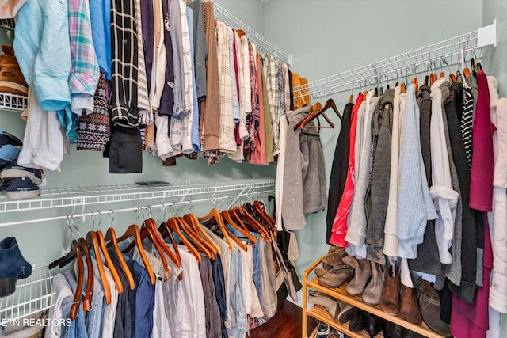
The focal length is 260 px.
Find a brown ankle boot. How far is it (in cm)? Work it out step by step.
Position in the image: (390, 292)
Edges: (389, 313), (393, 265)
Span in the image = √((393 - 389)² + (313 - 265)²) = 48 px
Actual span ≈ 22.0 cm
Depth = focal length · actual span / span in the image = 260 · 22.0 / 48 = 119.2 cm
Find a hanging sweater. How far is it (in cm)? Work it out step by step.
Position in the image: (469, 214)
Edges: (453, 85), (469, 300)
Span in the image = √((469 - 453)² + (300 - 85)²) = 216 px
Actual span ≈ 72.5 cm
Depth = focal length · actual span / span in the image = 260 · 72.5 / 216 = 87.3 cm
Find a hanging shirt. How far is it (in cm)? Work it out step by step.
Position in the image: (442, 177)
Edges: (434, 82), (447, 263)
Span in the image = √((447 - 434)² + (263 - 82)²) = 181 px
Actual span ≈ 62.4 cm
Depth = focal length · actual span / span in the image = 260 · 62.4 / 181 = 89.6 cm
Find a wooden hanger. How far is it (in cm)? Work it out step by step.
Position in the image: (79, 280)
Edges: (75, 318), (77, 241)
Span in the image = √((77 - 75)² + (318 - 241)²) = 77 px
Actual span ≈ 26.2 cm
Depth = focal length · actual span / span in the image = 260 · 26.2 / 77 = 88.5 cm
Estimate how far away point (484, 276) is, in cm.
83.2
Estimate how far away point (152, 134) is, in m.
1.042
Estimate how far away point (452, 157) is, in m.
0.908
